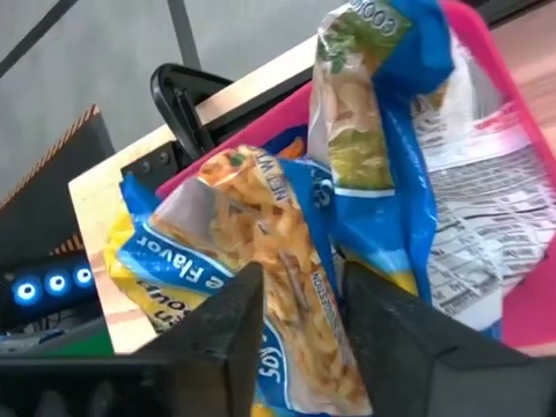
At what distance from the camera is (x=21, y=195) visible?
6.418ft

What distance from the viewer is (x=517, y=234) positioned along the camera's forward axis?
0.126 metres

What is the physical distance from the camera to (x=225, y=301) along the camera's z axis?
0.077 metres

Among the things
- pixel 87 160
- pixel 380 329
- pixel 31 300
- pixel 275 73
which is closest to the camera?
pixel 380 329

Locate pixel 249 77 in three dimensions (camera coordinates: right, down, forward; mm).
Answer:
(-19, -86, 245)

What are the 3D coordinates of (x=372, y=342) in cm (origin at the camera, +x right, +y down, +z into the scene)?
(2.0, 2.9, 8.0)

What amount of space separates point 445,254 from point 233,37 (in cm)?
126.1

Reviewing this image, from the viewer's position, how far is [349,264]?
0.101 metres

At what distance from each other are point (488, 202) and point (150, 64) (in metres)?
1.499

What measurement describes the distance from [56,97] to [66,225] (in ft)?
1.969

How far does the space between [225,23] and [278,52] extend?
0.234 m

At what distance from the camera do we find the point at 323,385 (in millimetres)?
108

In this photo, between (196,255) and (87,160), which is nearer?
(196,255)

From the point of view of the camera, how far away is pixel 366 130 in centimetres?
9.8

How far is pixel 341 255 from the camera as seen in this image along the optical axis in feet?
0.339

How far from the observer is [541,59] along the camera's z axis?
17.3cm

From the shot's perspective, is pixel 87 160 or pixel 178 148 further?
pixel 87 160

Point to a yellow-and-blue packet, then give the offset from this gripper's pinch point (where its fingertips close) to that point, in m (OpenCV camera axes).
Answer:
(266, 266), offset (-0.011, -0.004, -0.004)
